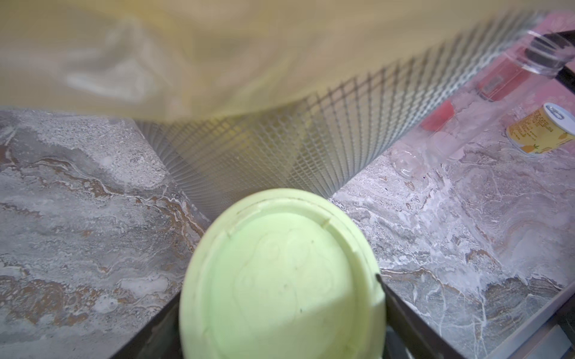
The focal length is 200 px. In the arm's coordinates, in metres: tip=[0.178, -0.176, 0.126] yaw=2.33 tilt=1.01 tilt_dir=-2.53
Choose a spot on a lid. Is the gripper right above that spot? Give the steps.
Lid: pixel (280, 273)
Going straight down, the gripper lands at: (285, 290)
Error right in the image ≈ -0.008 m
Error up in the image ≈ 0.005 m
Image right, in the arm's axes = (cos(yaw), sin(yaw)) = (cos(2.33), sin(2.33)) = (-0.688, 0.725)
Image up, in the arm's axes = (-sin(yaw), cos(yaw)) = (-0.725, -0.688)
Move = error right × image right + error up × image up = -0.008 × (-0.688, 0.725) + 0.005 × (-0.725, -0.688) = (0.002, -0.009) m
New position = tip + move = (0.178, -0.176) + (0.002, -0.009) = (0.180, -0.185) m
Length of the move = √(0.002² + (-0.009)²) = 0.009 m
Lined up (within 0.02 m)? 0.009 < 0.02, so yes
